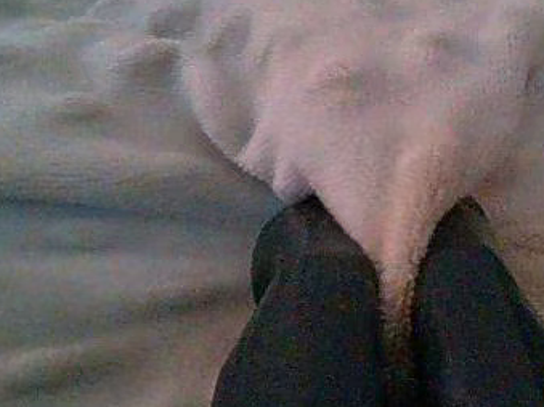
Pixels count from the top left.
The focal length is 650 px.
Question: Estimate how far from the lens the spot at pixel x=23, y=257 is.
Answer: The depth is 9.5 centimetres.

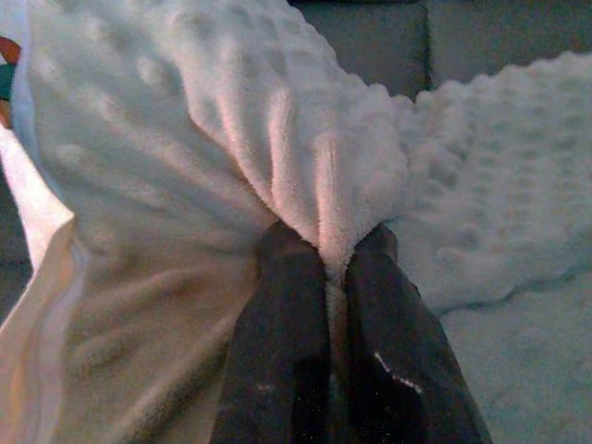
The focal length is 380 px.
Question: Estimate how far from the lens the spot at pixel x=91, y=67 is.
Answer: The depth is 10.0 centimetres.

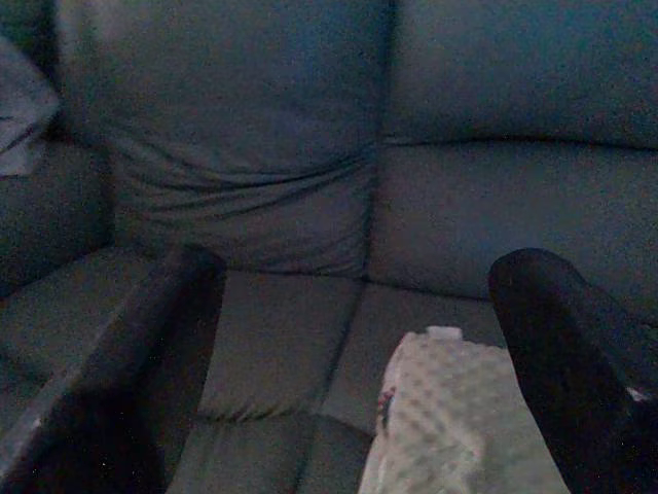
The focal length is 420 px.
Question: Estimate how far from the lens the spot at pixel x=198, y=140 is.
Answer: The depth is 68.3 centimetres.

